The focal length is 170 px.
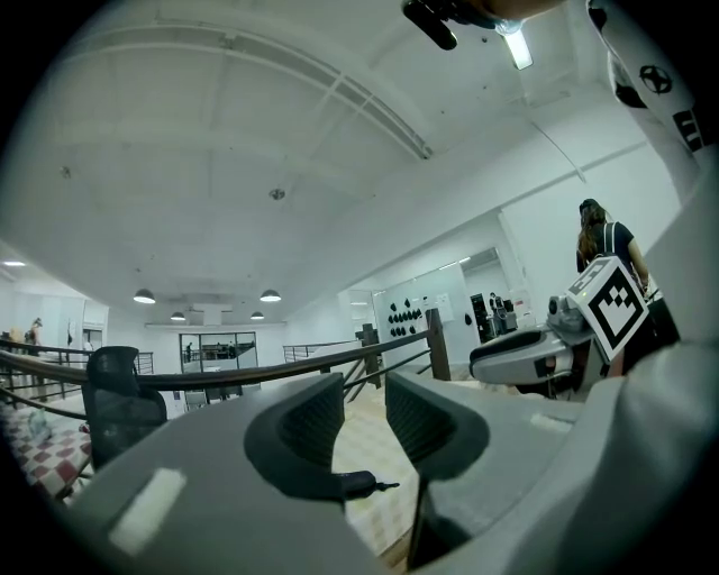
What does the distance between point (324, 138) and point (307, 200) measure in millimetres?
1104

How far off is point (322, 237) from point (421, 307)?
293.1 centimetres

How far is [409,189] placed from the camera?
231.8 cm

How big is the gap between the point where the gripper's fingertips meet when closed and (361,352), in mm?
1154

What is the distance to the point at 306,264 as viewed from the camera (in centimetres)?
432.1

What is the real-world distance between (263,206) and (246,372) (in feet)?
9.08

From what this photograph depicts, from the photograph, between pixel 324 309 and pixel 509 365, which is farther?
pixel 324 309

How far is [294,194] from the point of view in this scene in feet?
8.17

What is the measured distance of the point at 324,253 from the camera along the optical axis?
376.2 cm

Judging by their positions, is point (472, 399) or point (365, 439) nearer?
point (472, 399)

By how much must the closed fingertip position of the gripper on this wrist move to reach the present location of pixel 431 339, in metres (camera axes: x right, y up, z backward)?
(0.856, -0.556, -1.831)

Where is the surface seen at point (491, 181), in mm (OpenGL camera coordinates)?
(1509, 1259, -1482)

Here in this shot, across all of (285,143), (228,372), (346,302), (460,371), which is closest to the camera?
(228,372)

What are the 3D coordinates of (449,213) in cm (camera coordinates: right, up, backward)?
(111.1, 95.2, -188.4)

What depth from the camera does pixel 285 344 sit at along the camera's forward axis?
5.30 m

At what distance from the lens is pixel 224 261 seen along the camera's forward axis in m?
3.29

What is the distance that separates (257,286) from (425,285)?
190.64 inches

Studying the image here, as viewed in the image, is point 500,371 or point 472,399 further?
point 500,371

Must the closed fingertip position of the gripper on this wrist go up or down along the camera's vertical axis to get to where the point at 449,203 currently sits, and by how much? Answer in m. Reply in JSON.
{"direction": "up", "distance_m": 1.147}

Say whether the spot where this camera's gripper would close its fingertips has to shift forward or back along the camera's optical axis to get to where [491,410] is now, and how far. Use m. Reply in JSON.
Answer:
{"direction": "back", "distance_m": 0.059}

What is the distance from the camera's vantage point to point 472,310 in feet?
10.78

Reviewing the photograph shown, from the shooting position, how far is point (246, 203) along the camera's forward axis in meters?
2.31

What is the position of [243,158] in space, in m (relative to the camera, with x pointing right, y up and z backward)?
(-1.567, 1.748, -1.657)

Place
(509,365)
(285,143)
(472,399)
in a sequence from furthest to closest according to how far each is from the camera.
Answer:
(285,143)
(509,365)
(472,399)

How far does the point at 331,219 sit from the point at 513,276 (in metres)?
3.75

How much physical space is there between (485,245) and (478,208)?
6.285ft

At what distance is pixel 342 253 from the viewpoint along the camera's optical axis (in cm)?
331.0
